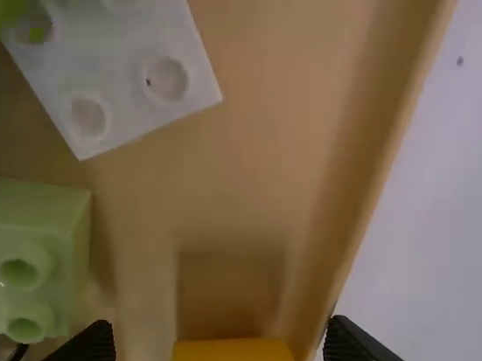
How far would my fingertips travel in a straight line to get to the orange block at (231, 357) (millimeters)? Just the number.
8

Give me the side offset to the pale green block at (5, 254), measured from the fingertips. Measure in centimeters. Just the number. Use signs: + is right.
-4.2

